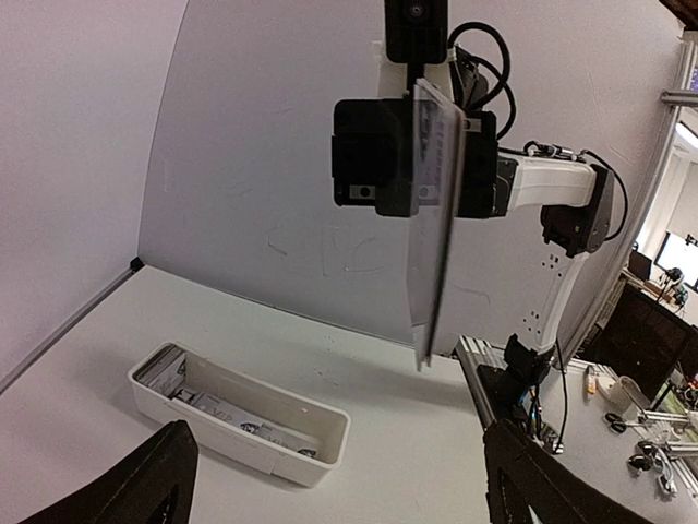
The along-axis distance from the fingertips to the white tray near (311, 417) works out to 25.5 centimetres.
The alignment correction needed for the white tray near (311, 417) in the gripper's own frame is 3.5 centimetres left and 29.2 centimetres down.
